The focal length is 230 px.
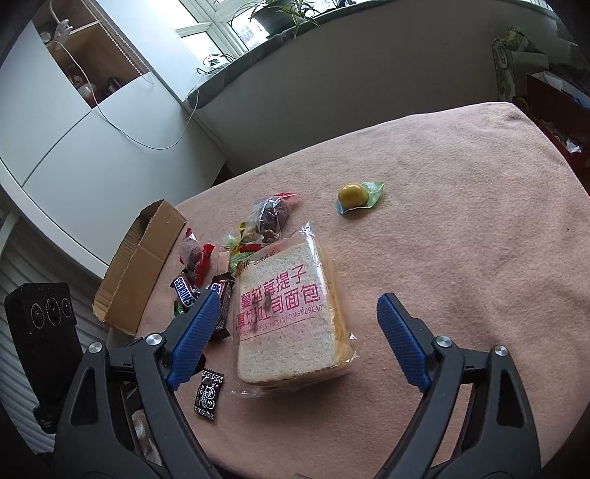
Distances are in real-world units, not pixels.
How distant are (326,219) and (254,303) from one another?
4.44 inches

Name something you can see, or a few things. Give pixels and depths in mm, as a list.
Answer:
- cardboard box (140,265): 313 mm
- bread pack (291,317): 140 mm

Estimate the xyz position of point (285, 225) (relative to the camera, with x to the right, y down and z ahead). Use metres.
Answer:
(-0.013, -0.009, 0.257)

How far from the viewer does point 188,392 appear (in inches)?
6.96

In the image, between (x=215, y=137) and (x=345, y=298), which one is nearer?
(x=345, y=298)

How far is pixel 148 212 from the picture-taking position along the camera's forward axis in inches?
17.61

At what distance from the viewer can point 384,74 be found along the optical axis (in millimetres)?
524

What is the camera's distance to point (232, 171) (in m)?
0.95

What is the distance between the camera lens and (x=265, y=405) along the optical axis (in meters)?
0.14

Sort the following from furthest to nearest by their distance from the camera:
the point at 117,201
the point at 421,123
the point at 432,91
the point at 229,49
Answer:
the point at 229,49, the point at 432,91, the point at 117,201, the point at 421,123

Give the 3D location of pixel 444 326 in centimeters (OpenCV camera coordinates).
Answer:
(9.7, 6.1, 11.6)

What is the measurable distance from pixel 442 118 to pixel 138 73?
936 millimetres

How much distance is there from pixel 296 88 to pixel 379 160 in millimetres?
537

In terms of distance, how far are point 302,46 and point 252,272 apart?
0.66m

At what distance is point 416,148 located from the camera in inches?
8.66

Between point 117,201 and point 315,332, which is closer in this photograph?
point 315,332

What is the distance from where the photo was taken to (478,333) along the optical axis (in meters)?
0.10

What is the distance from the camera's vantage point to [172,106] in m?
0.66
